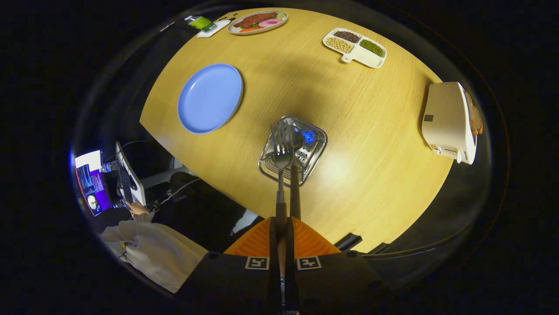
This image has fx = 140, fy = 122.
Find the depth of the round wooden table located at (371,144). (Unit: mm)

262

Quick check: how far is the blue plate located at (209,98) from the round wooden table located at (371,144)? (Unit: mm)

405

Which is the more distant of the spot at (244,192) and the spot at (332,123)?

spot at (244,192)

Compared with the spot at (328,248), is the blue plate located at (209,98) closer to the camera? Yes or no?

no

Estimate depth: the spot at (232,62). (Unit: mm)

272

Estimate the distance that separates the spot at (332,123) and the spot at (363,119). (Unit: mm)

70

